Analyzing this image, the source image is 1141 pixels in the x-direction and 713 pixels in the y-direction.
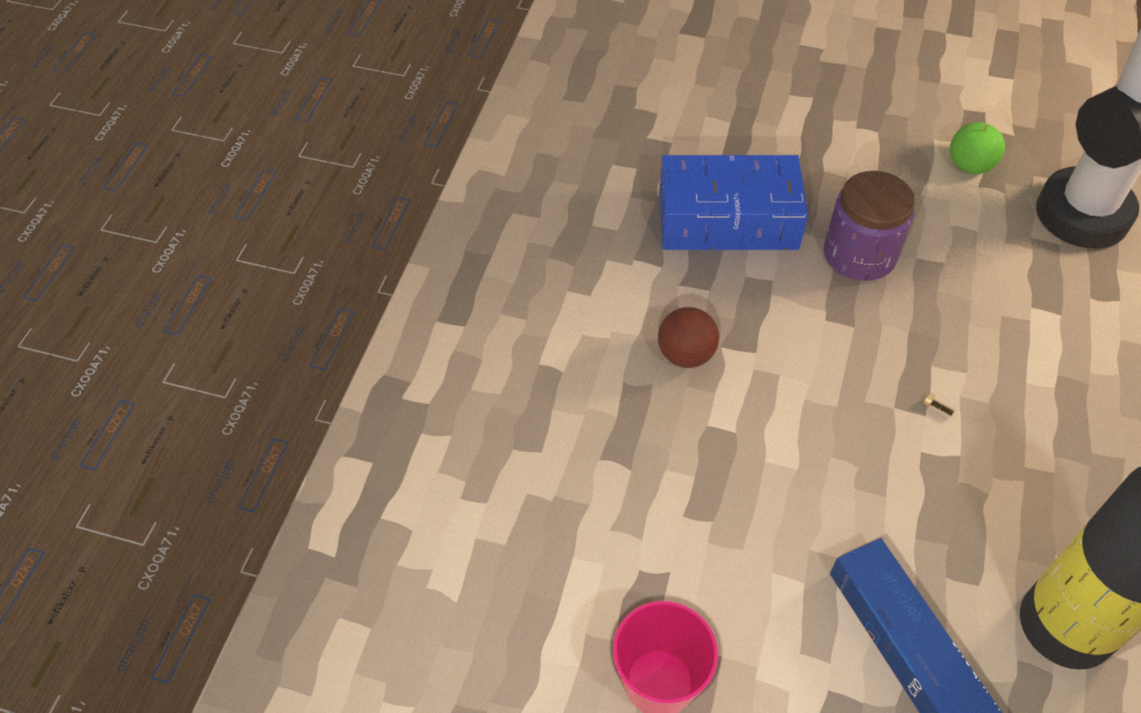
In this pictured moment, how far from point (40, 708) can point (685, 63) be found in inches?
53.52

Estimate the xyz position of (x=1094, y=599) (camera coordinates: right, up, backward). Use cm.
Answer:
(43.6, -20.2, -89.1)

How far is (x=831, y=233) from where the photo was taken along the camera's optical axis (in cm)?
123.6

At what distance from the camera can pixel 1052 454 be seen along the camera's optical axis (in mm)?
1118

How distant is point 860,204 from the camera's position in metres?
1.18

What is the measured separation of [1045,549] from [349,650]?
68.3 cm

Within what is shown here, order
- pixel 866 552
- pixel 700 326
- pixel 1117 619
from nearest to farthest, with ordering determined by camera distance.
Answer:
pixel 1117 619 → pixel 866 552 → pixel 700 326

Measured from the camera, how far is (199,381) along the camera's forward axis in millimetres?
1981

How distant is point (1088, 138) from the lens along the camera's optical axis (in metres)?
1.19

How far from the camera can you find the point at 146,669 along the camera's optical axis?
5.478 feet

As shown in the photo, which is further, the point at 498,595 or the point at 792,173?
the point at 792,173

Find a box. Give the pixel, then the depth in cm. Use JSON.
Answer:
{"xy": [732, 202], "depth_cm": 124.1}

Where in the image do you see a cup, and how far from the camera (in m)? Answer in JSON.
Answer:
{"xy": [664, 656], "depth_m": 0.994}

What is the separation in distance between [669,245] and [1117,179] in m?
0.51

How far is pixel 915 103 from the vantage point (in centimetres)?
142.7

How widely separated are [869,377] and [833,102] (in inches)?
17.41

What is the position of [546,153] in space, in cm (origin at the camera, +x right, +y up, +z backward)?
(-3.0, 26.1, -137.8)

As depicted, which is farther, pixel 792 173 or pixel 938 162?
pixel 938 162

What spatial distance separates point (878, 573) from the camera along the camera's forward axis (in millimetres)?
1002
